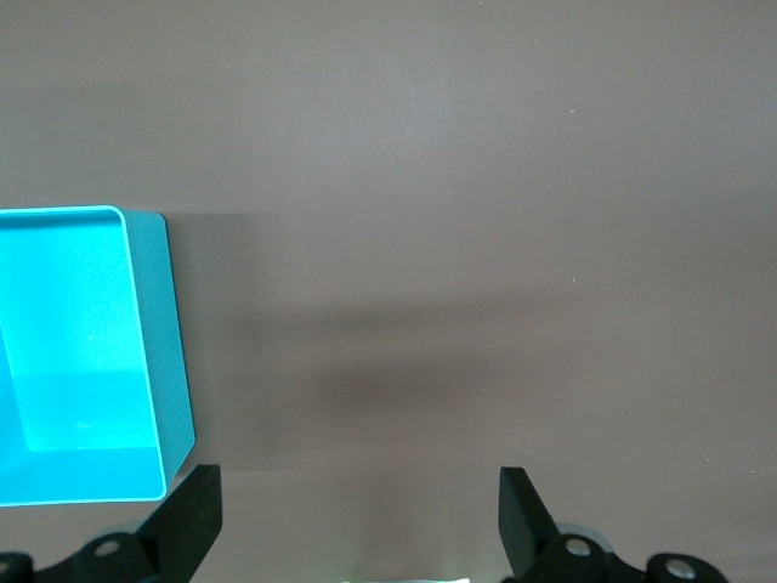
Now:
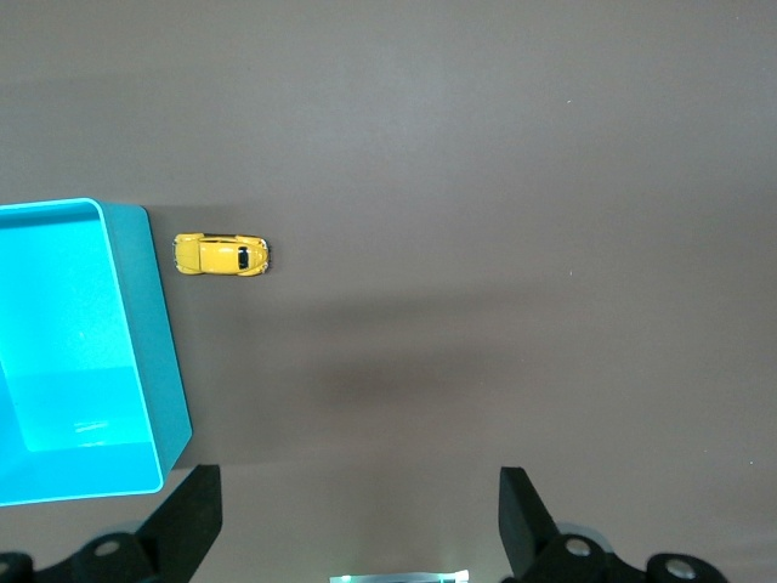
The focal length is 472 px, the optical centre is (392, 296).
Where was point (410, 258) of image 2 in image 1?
[417, 266]
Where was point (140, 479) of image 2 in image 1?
[143, 485]
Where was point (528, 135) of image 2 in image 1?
[533, 148]
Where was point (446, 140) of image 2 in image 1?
[453, 152]
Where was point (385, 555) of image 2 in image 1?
[386, 563]
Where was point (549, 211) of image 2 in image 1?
[552, 223]
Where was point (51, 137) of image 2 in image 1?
[68, 143]
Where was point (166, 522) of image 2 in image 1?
on the gripper
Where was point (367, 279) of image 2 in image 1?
[373, 287]
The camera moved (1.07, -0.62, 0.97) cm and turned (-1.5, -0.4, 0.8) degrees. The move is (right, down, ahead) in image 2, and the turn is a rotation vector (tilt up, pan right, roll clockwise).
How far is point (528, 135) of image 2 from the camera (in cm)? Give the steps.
Match in image 1: (533, 148)
Lens distortion: small
Corrected for the turn = (533, 148) rotated by (1.5, 0.4, -0.8) degrees = (536, 132)
Disparity in x = 536 − 528 = 8 px, too small to triangulate
Depth ≈ 51.8 cm
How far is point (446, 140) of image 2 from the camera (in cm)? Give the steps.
Match in image 1: (453, 152)
Lens distortion: small
Corrected for the turn = (453, 152) rotated by (1.5, 0.4, -0.8) degrees = (455, 137)
Disparity in x = 455 − 446 = 9 px, too small to triangulate
Depth ≈ 51.9 cm
